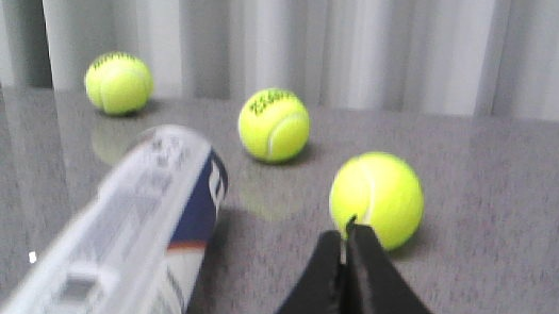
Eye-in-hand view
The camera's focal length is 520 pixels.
Q: From the fingertips, how far forward (along the gripper axis) is the tennis ball near (377,192)?
1. 0.101 m
2. 0.454 m
3. 0.048 m
4. 0.214 m
A: 4
Q: How much lateral travel brings the tool tip in line with the tennis ball near (377,192)?
1. 0.022 m to the left
2. 0.022 m to the right
A: 2
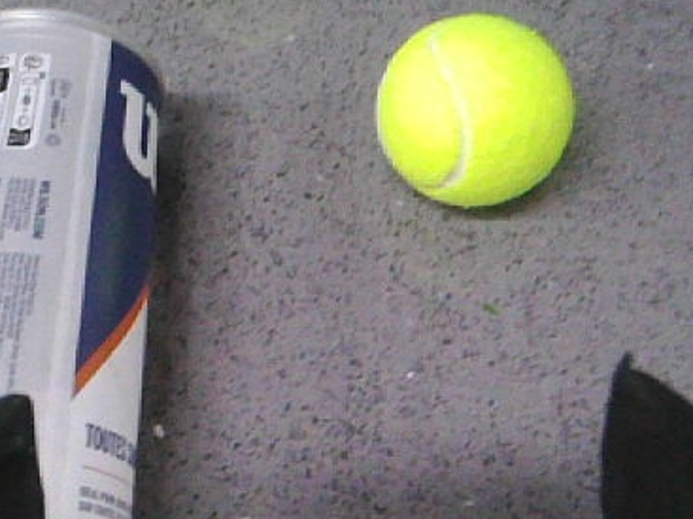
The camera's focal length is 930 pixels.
Q: From the fingertips, how far forward (along the gripper axis) is the tennis ball near (476,104)?
1. 0.129 m
2. 0.393 m
3. 0.272 m
4. 0.188 m
A: 4
Q: How much lateral travel brings the tool tip in line with the tennis ball near (476,104)?
1. 0.050 m to the left
2. 0.050 m to the right
A: 2
